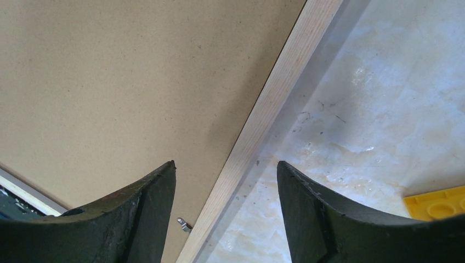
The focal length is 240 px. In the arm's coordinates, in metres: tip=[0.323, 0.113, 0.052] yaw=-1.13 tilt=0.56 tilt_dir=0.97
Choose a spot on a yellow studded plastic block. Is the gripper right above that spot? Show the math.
Yellow studded plastic block: pixel (433, 205)
Going straight down, the gripper lands at: (237, 148)
Offset right in the picture ≈ 0.127 m
Offset up in the picture ≈ -0.020 m
Picture right, in the arm's axes = (cos(yaw), sin(yaw)) = (cos(-1.13), sin(-1.13)) = (0.427, -0.904)
Picture up, in the arm's axes = (-sin(yaw), cos(yaw)) = (0.904, 0.427)
Move = offset right × picture right + offset up × picture up = 0.127 × (0.427, -0.904) + (-0.020) × (0.904, 0.427) = (0.036, -0.123) m
New position = tip + move = (0.323, 0.113) + (0.036, -0.123) = (0.359, -0.010) m
Distance to move = √(0.036² + (-0.123)²) = 0.128 m
Lined up (within 0.02 m)? 0.128 ≥ 0.02, so no
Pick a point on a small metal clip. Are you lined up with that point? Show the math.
Small metal clip: pixel (186, 227)
Going straight down, the gripper lands at: (237, 148)
Offset right in the picture ≈ -0.053 m
Offset up in the picture ≈ -0.098 m
Picture right, in the arm's axes = (cos(yaw), sin(yaw)) = (cos(-1.13), sin(-1.13)) = (0.427, -0.904)
Picture up, in the arm's axes = (-sin(yaw), cos(yaw)) = (0.904, 0.427)
Move = offset right × picture right + offset up × picture up = -0.053 × (0.427, -0.904) + (-0.098) × (0.904, 0.427) = (-0.111, 0.006) m
New position = tip + move = (0.323, 0.113) + (-0.111, 0.006) = (0.212, 0.119) m
Distance to move = √((-0.111)² + 0.006²) = 0.111 m
Lined up (within 0.02 m)? 0.111 ≥ 0.02, so no
